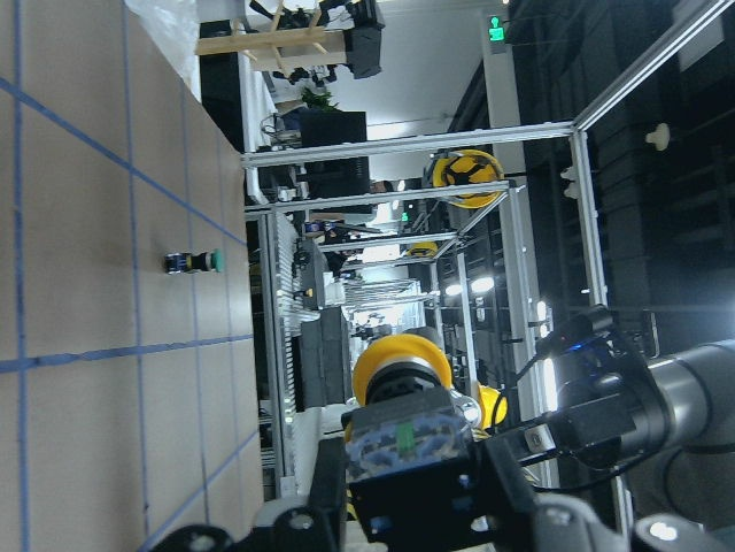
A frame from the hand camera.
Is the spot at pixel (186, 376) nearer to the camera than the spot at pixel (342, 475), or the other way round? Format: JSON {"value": "spot at pixel (342, 475)"}
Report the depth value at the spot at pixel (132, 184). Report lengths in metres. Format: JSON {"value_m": 0.725}
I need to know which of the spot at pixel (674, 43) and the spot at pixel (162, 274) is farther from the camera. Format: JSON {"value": "spot at pixel (674, 43)"}
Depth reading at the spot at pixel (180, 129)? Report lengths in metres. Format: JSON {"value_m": 0.950}
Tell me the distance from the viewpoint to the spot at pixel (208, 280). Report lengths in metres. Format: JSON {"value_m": 1.023}
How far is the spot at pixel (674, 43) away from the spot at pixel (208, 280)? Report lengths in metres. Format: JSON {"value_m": 1.021}
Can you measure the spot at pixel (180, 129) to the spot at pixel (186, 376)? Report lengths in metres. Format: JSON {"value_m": 0.432}
